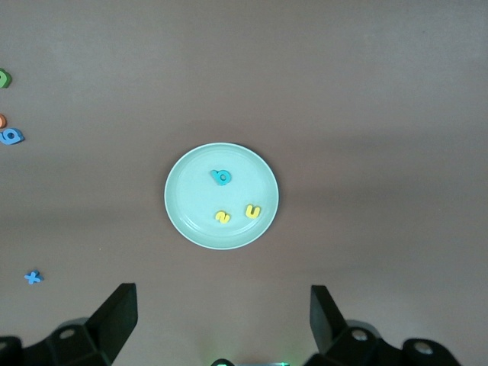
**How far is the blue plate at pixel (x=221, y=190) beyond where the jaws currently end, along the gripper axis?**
37.0 centimeters

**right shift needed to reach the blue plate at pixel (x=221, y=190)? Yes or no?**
No

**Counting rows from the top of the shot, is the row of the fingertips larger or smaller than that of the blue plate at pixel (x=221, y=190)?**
Larger

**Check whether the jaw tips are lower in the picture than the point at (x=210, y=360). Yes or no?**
No

